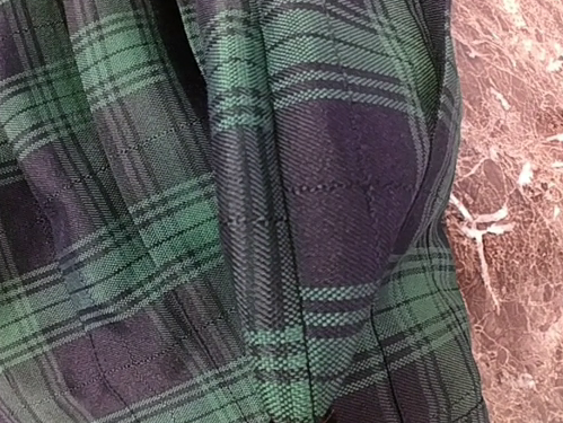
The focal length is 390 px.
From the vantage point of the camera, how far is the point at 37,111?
139 mm

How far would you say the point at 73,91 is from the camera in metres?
0.15

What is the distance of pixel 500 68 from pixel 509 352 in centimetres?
16.6

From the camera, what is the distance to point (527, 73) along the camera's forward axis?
0.20 m

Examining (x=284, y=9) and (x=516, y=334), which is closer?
(x=284, y=9)

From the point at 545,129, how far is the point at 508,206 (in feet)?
0.19

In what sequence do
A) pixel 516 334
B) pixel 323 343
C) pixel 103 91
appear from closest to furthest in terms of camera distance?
pixel 323 343
pixel 103 91
pixel 516 334

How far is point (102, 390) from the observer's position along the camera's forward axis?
0.15 meters

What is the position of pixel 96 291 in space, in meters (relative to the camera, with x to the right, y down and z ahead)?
(-0.075, 0.032, 0.143)

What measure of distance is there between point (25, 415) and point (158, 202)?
0.13 metres

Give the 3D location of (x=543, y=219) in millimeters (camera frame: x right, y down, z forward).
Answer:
(150, 4, 187)

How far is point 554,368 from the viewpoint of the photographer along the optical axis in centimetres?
17.9

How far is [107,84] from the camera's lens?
5.44 inches

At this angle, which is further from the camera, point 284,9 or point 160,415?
point 160,415

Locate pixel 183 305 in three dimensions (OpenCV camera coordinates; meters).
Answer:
(-0.038, 0.036, 0.142)

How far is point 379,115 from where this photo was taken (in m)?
0.09

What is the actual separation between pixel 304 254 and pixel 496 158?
0.16 meters

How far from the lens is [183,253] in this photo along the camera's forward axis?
0.14 meters

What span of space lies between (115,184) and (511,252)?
19.9 centimetres

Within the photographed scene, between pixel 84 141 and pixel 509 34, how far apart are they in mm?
245

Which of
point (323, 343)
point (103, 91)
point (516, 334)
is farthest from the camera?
point (516, 334)

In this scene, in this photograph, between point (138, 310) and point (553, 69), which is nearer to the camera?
point (138, 310)

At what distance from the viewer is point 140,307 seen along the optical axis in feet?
0.47
